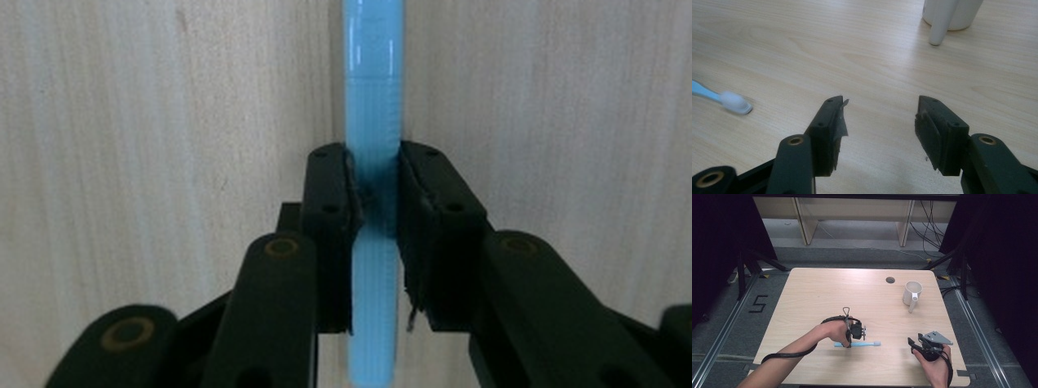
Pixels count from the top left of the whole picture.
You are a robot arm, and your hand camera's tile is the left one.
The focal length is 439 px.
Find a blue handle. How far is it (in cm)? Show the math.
Position in the image: (371, 107)
Edges: (346, 147), (399, 147)
Apparent size = 399 - 346 = 53 px
Real size ≈ 1.0 cm
Distance = focal length * real size / apparent size = 439 * 1.0 / 53 = 8.3 cm
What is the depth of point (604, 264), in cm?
11.6
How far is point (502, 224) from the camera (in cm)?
11.3
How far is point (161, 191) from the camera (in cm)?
11.2
